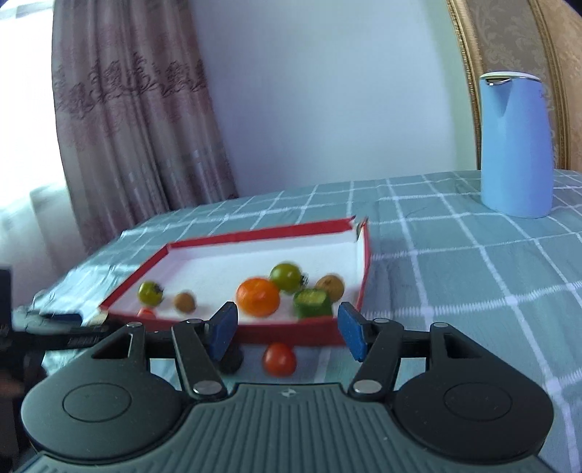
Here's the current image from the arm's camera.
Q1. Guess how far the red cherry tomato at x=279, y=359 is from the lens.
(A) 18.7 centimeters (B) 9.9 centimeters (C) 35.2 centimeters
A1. A

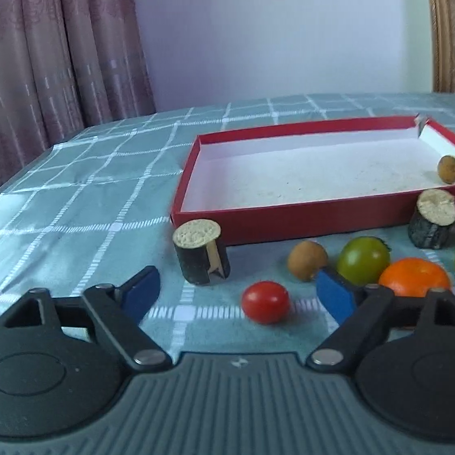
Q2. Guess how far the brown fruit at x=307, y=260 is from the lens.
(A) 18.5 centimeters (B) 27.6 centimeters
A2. A

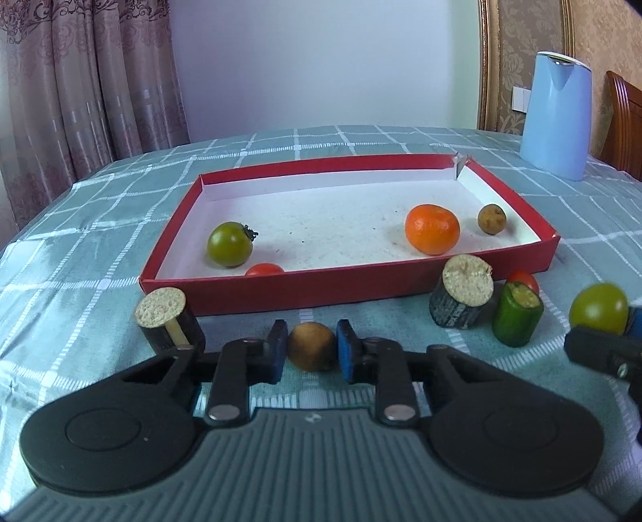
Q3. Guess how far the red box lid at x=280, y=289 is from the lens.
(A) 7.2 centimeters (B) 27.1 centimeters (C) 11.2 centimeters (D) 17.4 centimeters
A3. D

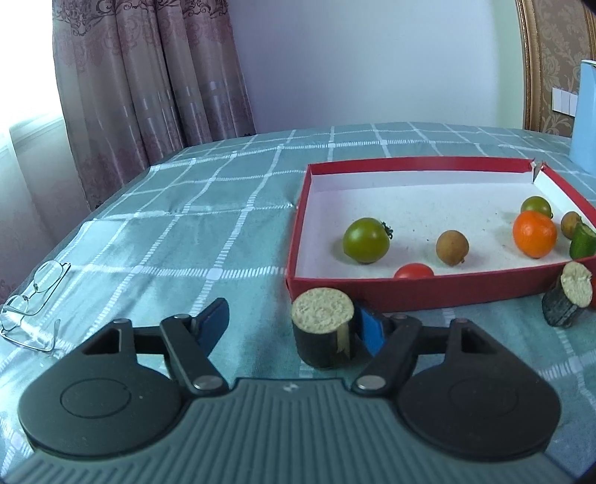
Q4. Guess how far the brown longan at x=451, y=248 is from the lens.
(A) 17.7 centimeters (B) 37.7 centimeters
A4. A

